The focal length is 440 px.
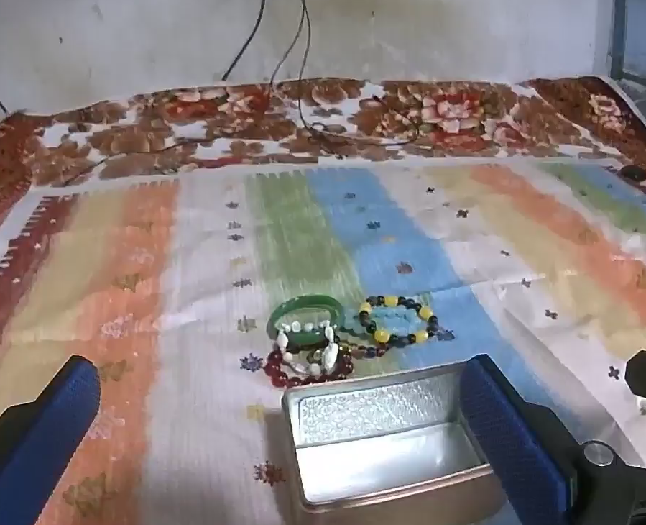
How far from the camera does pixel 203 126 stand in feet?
3.200

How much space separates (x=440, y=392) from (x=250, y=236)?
13.96 inches

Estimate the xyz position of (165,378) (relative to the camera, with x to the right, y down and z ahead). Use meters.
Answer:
(-0.136, 0.104, 0.362)

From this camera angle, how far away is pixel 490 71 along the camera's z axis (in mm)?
1224

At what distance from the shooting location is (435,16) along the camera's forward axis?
1112mm

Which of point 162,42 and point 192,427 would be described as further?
point 162,42

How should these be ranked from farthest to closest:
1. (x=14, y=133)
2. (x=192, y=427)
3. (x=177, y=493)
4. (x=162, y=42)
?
1. (x=162, y=42)
2. (x=14, y=133)
3. (x=192, y=427)
4. (x=177, y=493)

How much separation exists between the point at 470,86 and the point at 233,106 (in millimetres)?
669

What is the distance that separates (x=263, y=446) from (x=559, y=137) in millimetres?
1123

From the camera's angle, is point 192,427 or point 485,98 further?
point 485,98

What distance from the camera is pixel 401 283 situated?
0.499 metres

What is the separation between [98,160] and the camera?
0.837 meters

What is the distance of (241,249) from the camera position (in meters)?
0.552

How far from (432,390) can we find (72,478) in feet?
0.888

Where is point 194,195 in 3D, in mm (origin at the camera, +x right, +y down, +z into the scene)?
(-209, -109, 695)

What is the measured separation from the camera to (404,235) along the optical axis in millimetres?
588

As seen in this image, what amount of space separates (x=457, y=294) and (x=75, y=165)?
2.589 ft

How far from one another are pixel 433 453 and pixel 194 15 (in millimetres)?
1146

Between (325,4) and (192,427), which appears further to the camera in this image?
(325,4)

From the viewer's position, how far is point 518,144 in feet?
3.279

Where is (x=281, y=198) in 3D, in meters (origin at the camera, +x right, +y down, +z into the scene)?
(-0.066, -0.102, 0.694)

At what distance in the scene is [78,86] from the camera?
104.1 cm

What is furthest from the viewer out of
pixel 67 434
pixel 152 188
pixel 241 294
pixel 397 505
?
pixel 152 188
